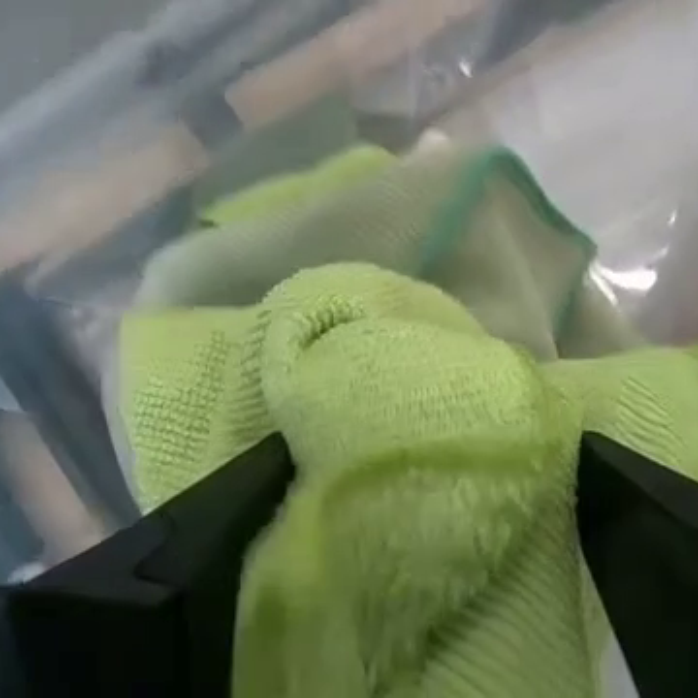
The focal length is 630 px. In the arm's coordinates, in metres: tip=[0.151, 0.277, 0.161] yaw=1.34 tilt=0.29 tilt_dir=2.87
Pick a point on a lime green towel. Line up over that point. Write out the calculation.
Lime green towel: at (419, 388)
Where the gripper would land: (442, 464)
Gap right in the image ~ -0.005 m
Gap up in the image ~ 0.015 m
Image right, in the arm's axes = (cos(yaw), sin(yaw)) = (cos(1.34), sin(1.34)) = (0.229, 0.973)
Image up, in the arm's axes = (-sin(yaw), cos(yaw)) = (-0.973, 0.229)
Move = gap right * image right + gap up * image up = -0.005 * (0.229, 0.973) + 0.015 * (-0.973, 0.229) = (-0.016, -0.001) m
Target = tip + move = (0.151, 0.277) + (-0.016, -0.001) = (0.135, 0.276) m
Length of the move = sqrt((-0.016)**2 + (-0.001)**2) = 0.016 m
Lined up to begin with (within 0.02 m)? 0.016 < 0.02, so yes
